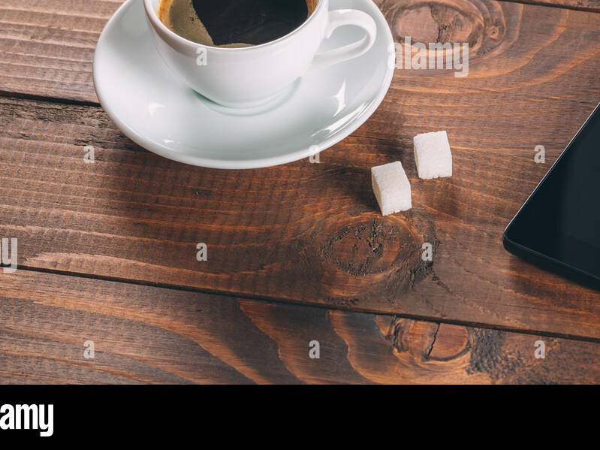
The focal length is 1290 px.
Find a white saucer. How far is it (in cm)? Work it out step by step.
Pixel: (239, 131)
Endpoints: (101, 99), (385, 93)
Size in the image = sqrt((385 - 101)**2 + (99 - 93)**2) = 284 px
Real size ~ 13.1 cm
Distance = focal length * real size / size in the image = 1290 * 13.1 / 284 = 59.5 cm
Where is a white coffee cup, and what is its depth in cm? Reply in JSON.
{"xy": [252, 61], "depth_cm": 56.0}
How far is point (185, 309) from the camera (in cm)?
56.5
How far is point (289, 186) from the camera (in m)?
0.599
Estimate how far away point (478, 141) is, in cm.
61.3
